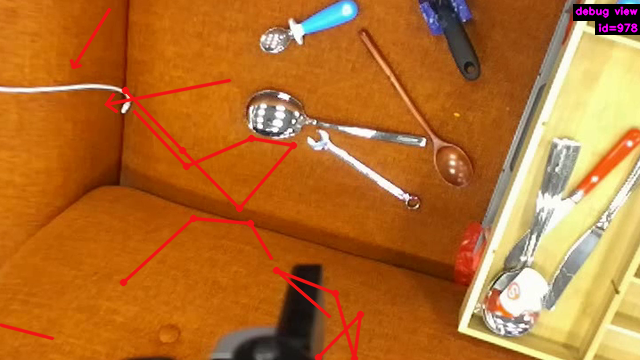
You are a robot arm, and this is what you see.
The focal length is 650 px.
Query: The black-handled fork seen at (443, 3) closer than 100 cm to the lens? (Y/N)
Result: Y
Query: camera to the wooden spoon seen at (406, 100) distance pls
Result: 82.1 cm
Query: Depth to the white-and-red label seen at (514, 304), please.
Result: 71.5 cm
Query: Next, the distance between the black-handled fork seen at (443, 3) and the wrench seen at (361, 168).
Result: 24.2 cm
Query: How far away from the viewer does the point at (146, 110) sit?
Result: 91.7 cm
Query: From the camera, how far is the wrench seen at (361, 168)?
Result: 86.8 cm
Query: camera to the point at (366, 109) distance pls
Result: 84.3 cm
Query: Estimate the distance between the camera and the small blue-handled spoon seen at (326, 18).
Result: 79.7 cm
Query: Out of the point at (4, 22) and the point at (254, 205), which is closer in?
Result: The point at (4, 22)
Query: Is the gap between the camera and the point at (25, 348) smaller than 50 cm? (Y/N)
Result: N
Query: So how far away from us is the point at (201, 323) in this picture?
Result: 78.1 cm
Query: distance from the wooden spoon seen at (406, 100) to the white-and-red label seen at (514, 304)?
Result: 28.5 cm
